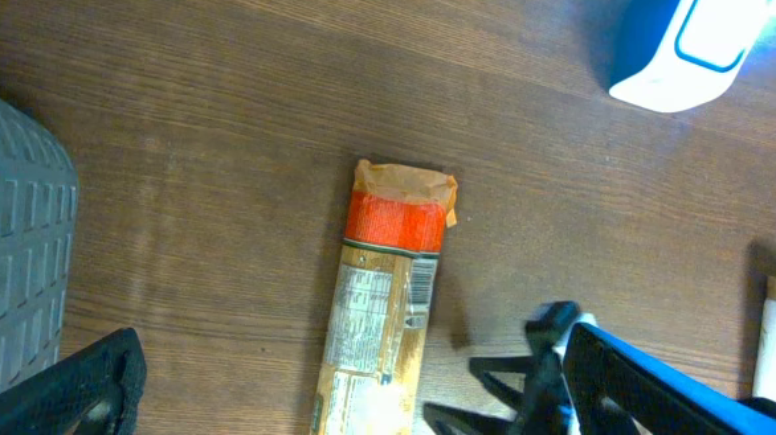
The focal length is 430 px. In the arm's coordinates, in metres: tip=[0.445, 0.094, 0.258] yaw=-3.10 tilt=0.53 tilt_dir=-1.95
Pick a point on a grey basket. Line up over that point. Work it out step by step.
Grey basket: pixel (4, 175)
Spot straight below the gripper: (281, 244)
Offset right in the picture: about -0.130 m
Offset up in the picture: about 0.043 m
Picture right, in the arm's axes = (cos(yaw), sin(yaw)) = (cos(-3.10), sin(-3.10)) = (-0.999, -0.042)
Picture up, in the arm's axes = (-sin(yaw), cos(yaw)) = (0.042, -0.999)
Move = offset right * picture right + offset up * picture up = -0.130 * (-0.999, -0.042) + 0.043 * (0.042, -0.999) = (0.132, -0.037) m
New position = tip + move = (0.445, 0.094) + (0.132, -0.037) = (0.577, 0.057) m
Length of the move = sqrt(0.132^2 + (-0.037)^2) = 0.137 m
Already lined up (within 0.02 m)? 0.137 >= 0.02, so no
